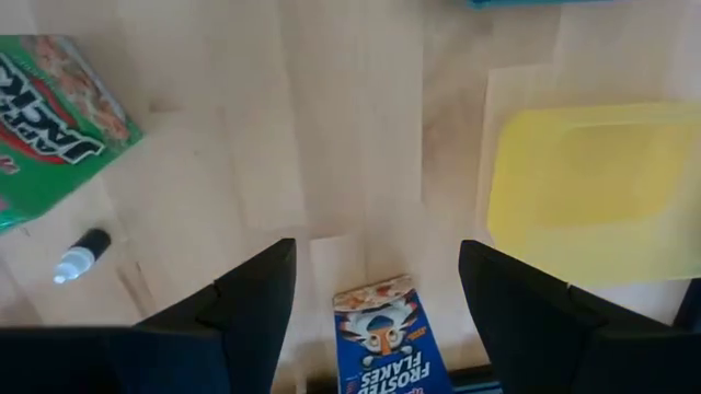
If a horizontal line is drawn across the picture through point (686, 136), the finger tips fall below it.
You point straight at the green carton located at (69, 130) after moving 15 cm to the left and 2 cm up.
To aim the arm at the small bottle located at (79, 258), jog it 20 cm to the left and 7 cm down.
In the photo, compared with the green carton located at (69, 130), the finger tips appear lower.
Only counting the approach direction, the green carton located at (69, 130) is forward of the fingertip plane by 8 cm.
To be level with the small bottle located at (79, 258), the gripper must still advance 12 cm.
